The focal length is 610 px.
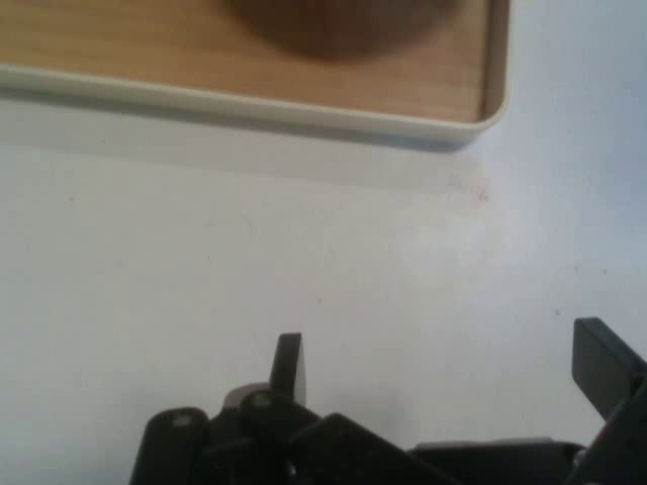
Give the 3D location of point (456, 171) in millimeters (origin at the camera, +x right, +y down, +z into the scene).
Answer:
(67, -36, 312)

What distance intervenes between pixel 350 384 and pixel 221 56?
0.569 feet

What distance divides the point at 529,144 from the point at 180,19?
18.8 cm

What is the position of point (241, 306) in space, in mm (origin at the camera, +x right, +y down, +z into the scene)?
(-40, 31, 291)

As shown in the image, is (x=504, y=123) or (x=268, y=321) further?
(x=504, y=123)

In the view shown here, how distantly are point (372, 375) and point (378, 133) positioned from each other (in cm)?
12.1

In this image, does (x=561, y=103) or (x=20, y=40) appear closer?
(x=20, y=40)

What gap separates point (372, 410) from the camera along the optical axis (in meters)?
0.288

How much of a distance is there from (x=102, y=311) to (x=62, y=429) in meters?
0.055

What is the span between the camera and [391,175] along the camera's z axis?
1.013 ft

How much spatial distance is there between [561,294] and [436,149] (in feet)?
0.314

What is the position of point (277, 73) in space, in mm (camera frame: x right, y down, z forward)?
(-24, -85, 308)

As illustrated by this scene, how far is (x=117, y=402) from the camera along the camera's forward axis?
0.280m

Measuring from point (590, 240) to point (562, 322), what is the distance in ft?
0.147

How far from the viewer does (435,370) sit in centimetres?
29.4

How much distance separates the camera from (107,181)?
296mm

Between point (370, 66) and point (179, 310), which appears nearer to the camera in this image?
point (179, 310)

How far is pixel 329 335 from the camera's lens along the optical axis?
293 mm

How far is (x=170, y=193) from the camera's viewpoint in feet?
0.977

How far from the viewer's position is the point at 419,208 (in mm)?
307

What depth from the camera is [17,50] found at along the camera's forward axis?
0.299 m
